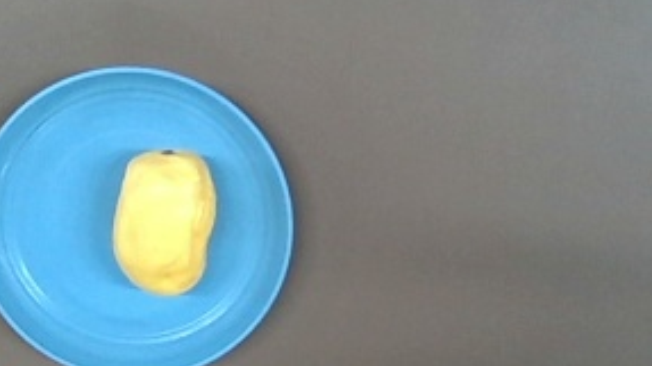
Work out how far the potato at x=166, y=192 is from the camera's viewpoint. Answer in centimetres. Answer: ~52.0 centimetres
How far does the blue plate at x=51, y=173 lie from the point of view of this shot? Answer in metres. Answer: ~0.556 metres
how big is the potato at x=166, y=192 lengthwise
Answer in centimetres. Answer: ~8.9 centimetres
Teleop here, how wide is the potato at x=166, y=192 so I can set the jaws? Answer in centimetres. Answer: ~5.7 centimetres
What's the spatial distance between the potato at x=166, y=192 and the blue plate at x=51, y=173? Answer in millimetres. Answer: ~85 millimetres
